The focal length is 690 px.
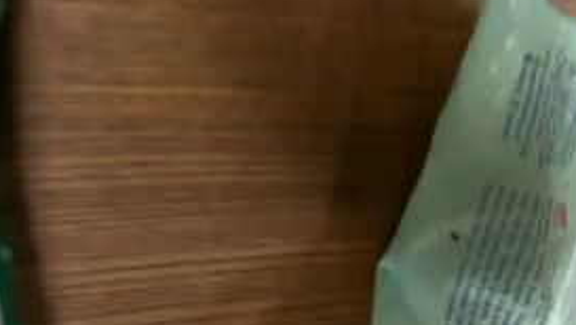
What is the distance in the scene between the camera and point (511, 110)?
133mm

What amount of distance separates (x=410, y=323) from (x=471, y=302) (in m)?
0.013

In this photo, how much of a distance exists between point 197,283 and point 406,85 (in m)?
0.063

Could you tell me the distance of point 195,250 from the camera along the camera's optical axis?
14.5cm

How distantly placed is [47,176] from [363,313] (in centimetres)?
7.8

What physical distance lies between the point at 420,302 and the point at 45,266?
0.247ft

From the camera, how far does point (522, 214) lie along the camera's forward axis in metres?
0.136

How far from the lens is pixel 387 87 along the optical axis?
0.152 m

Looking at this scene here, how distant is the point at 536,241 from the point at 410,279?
1.08 inches

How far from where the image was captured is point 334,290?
15.8 cm

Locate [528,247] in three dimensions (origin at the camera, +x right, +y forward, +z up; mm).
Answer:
(50, 138, -18)

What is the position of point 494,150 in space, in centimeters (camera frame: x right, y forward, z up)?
(4.1, 13.3, 0.2)

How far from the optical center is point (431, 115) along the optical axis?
0.517ft

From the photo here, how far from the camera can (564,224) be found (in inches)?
5.64

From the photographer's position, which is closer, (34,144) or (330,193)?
(34,144)

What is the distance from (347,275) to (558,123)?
58 millimetres

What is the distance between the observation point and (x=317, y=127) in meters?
0.149

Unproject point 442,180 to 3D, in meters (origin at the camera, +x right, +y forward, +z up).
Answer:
(0.031, 0.137, -0.004)

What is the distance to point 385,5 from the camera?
14.9cm
